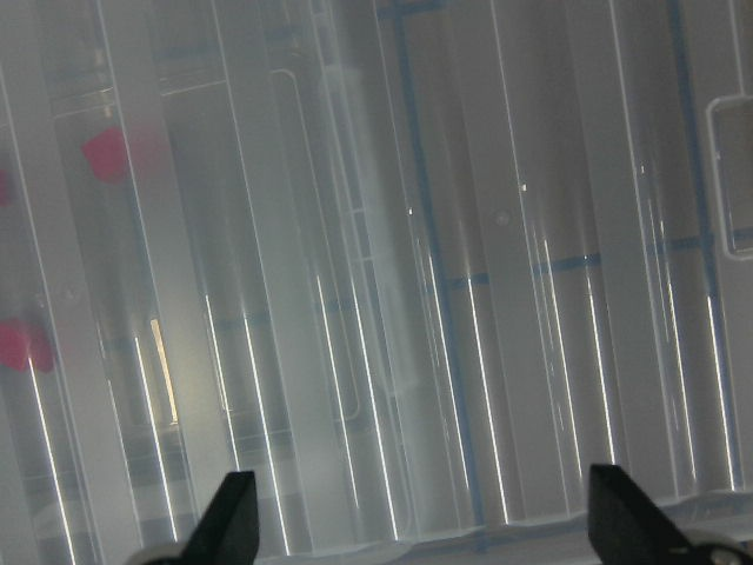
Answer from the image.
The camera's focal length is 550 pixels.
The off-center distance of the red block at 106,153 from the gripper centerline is 24.6 centimeters left.
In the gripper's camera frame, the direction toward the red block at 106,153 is up.
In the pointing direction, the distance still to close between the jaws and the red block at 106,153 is 32.4 centimeters.
